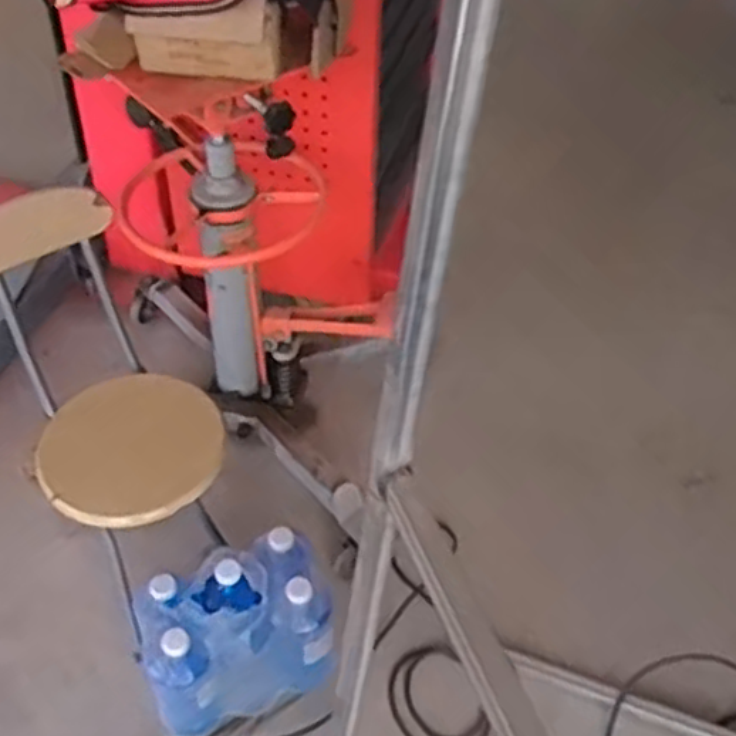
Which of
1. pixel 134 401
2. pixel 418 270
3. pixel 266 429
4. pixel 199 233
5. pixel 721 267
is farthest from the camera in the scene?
pixel 721 267

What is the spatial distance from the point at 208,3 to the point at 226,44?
0.299ft

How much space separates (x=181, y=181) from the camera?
1.649 m

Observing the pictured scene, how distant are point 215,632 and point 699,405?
43.49 inches

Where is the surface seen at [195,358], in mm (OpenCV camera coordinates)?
(-419, -23, 2192)

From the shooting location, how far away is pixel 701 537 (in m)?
1.807

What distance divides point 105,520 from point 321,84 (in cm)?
83.7

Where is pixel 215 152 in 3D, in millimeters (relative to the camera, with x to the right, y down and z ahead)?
(-256, -361, 1499)

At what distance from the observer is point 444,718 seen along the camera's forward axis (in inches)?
59.96

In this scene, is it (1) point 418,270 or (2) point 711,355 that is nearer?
(1) point 418,270

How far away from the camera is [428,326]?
66.6 centimetres

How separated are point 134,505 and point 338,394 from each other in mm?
719

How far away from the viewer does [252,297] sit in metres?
1.649

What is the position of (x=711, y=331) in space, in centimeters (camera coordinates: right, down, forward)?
(72.1, -7.8, 196.7)

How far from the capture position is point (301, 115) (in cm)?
165.2

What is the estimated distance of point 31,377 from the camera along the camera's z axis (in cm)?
200.1

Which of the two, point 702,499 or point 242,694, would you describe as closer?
point 242,694

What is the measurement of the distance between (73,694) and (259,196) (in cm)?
89.5

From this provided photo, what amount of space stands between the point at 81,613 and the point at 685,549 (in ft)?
3.709

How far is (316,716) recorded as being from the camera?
4.961 feet

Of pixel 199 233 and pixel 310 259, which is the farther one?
pixel 310 259

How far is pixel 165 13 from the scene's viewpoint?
47.97 inches

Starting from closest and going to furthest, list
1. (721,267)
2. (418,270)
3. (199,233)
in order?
(418,270), (199,233), (721,267)
